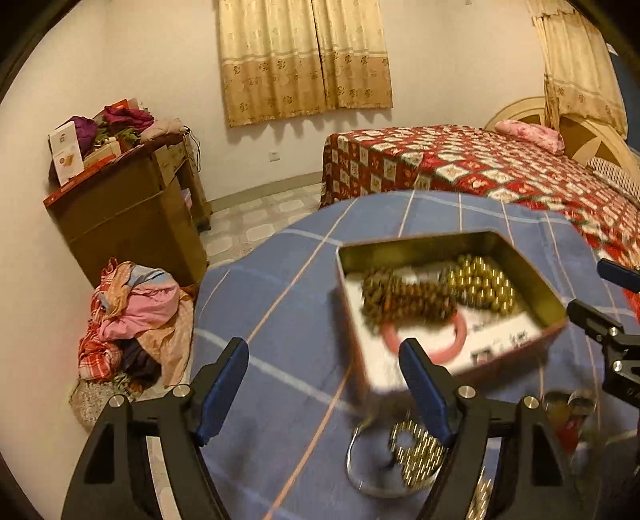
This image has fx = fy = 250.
1. Camera-to-point at (243, 174) range, in m? Digits only.
1.978
2. Camera-to-point at (167, 372) range, in m? Digits only.
0.790
3. Camera-to-point at (199, 82) range, in m? Digits only.
1.317
4. Camera-to-point at (287, 452) range, in m? Digits only.
0.133
5. Camera-to-point at (292, 269) range, in m? Digits only.
0.283
6. Camera-to-point at (528, 319) range, in m? Digits only.
0.188
7. Given 0.1 meters, is the point at (330, 354) nearer the camera than that?
no
8. Say how far the point at (243, 174) is from the point at (199, 82). Give it in m. Digits only.
0.962
